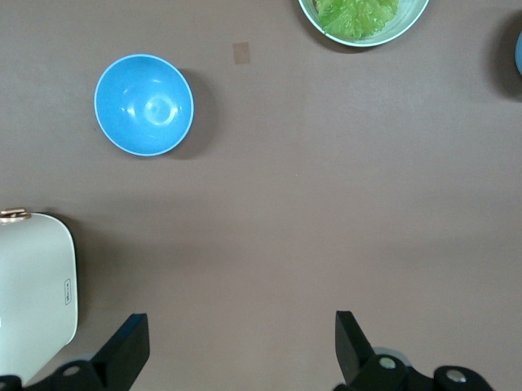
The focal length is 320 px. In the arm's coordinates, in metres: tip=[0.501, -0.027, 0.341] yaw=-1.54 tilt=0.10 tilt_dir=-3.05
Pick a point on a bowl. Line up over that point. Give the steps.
Bowl: pixel (143, 101)
Spot straight below the gripper: (255, 196)
Error right in the image ≈ -0.163 m
Error up in the image ≈ 0.149 m
Image right, in the arm's axes = (cos(yaw), sin(yaw)) = (cos(-1.54), sin(-1.54)) = (0.031, -1.000)
Image up, in the arm's axes = (-sin(yaw), cos(yaw)) = (1.000, 0.031)
Move = error right × image right + error up × image up = -0.163 × (0.031, -1.000) + 0.149 × (1.000, 0.031) = (0.144, 0.168) m
Goal = tip + move = (0.501, -0.027) + (0.144, 0.168) = (0.645, 0.141) m
Distance to move = √(0.144² + 0.168²) = 0.221 m
Already lined up (within 0.02 m)? 0.221 ≥ 0.02, so no
